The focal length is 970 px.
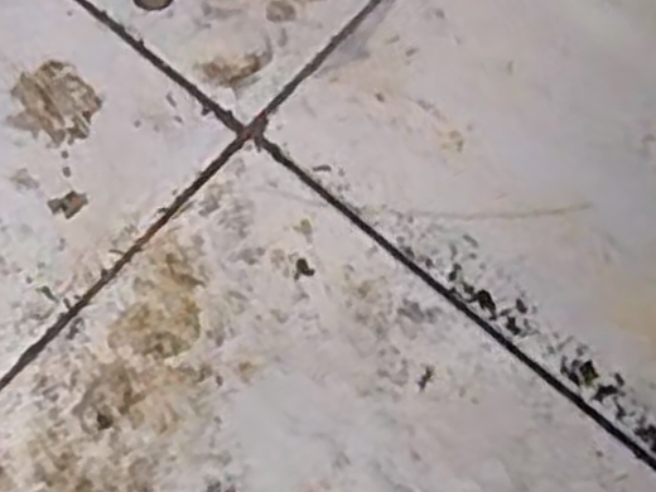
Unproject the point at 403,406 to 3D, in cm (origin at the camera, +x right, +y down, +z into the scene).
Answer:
(3.7, 8.0, 49.5)

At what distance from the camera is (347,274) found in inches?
20.12

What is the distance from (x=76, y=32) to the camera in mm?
543

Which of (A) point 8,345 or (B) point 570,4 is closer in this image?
(A) point 8,345

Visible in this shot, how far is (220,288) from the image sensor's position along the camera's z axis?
50.3 centimetres

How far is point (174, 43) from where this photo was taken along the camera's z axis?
1.793 feet

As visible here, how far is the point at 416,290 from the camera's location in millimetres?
514

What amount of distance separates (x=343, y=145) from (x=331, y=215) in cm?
4.2

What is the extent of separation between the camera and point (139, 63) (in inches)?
21.33

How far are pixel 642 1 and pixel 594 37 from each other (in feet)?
0.14

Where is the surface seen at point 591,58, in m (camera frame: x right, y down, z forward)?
(0.153, -0.110, 0.580)

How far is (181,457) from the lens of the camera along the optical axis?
472 millimetres

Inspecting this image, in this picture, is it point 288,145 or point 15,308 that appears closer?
point 15,308

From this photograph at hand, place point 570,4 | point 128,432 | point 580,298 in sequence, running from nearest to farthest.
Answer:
point 128,432
point 580,298
point 570,4

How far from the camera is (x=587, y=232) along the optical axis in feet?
1.77

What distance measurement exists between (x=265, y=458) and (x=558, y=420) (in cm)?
14.8

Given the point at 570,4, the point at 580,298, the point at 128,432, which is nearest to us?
the point at 128,432

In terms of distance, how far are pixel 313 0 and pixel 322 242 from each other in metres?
0.15

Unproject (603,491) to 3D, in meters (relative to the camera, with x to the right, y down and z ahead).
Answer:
(0.133, 0.119, 0.494)

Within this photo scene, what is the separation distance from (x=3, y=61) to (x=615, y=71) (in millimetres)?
352

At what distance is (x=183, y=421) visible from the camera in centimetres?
47.8

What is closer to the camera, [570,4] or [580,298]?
[580,298]

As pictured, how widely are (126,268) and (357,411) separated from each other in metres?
0.14
